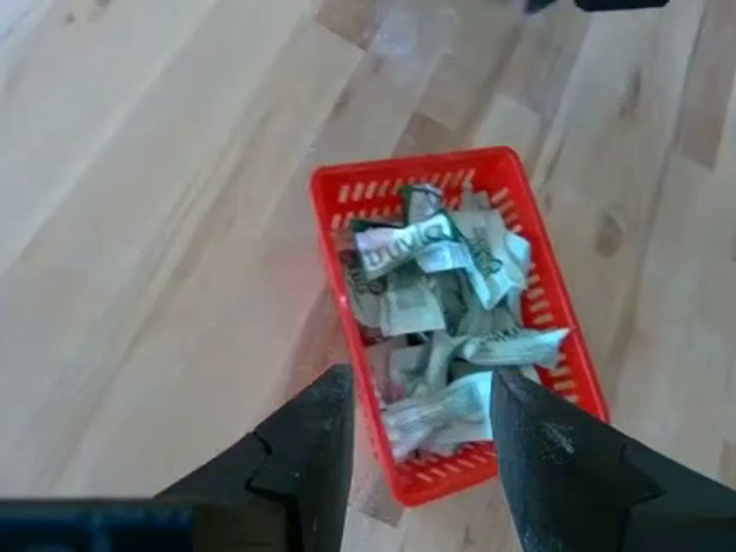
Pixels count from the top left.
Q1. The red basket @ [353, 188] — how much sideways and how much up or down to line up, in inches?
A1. Left by 1.0 inches, then up by 0.8 inches

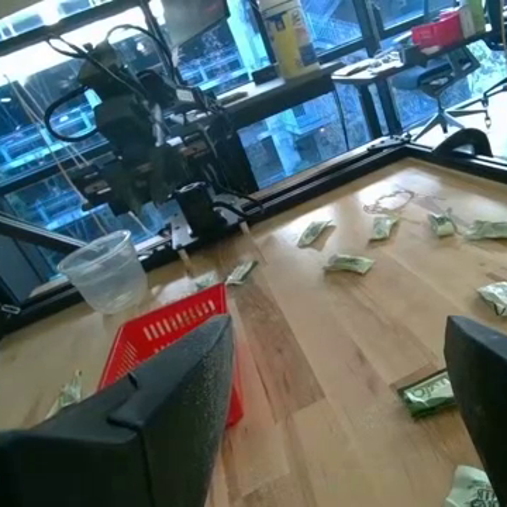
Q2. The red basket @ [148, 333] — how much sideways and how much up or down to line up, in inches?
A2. Left by 6.4 inches, then down by 6.9 inches

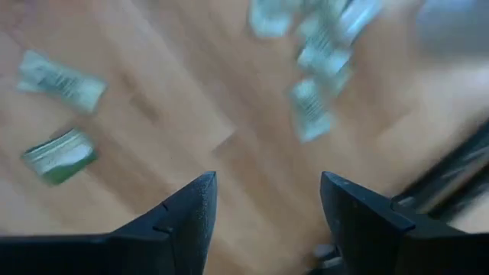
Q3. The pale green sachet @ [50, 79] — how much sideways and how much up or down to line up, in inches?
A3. Left by 7.0 inches, then up by 1.2 inches

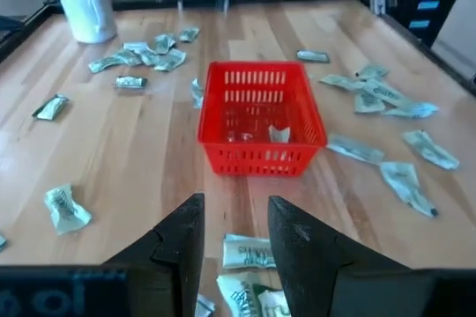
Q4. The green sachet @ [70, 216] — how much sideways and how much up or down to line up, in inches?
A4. Left by 5.7 inches, then down by 3.3 inches

